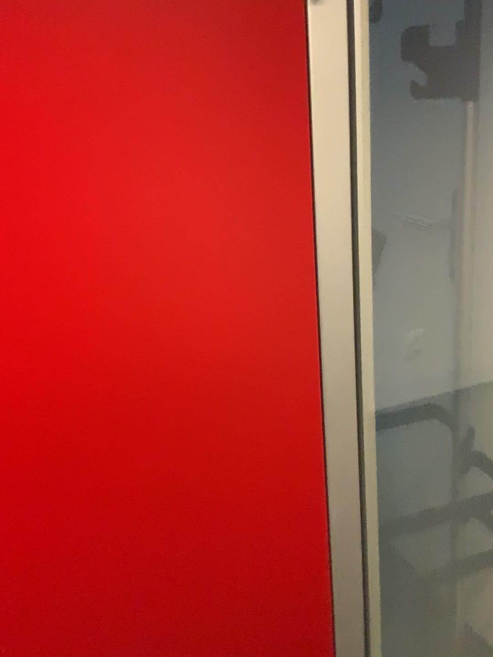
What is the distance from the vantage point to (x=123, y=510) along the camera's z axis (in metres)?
0.91

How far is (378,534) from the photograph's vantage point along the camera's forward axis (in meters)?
2.16

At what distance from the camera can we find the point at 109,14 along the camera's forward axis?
731mm

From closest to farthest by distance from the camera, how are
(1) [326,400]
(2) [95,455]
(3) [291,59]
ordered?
(3) [291,59], (2) [95,455], (1) [326,400]

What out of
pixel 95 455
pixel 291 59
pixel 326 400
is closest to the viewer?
pixel 291 59

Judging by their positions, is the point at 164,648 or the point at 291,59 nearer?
the point at 291,59

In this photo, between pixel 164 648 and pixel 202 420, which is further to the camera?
pixel 164 648

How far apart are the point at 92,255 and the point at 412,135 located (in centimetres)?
117

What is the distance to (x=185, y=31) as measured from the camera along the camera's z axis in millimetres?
765

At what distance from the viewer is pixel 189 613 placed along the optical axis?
1002 mm

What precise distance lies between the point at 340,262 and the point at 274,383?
17 centimetres

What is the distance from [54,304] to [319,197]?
0.34 meters

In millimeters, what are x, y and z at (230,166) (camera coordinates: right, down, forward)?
(-19, -185, 830)

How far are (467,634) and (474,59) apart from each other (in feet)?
3.40

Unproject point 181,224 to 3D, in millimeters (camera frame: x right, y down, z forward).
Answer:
(-74, -118, 830)

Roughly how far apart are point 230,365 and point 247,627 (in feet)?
1.33

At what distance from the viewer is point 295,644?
3.59 feet

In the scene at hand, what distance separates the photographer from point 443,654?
1.25m

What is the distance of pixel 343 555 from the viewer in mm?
1066

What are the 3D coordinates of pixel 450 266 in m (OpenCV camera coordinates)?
(0.48, -0.15, 1.72)

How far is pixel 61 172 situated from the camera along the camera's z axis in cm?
76

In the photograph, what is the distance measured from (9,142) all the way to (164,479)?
0.45 meters
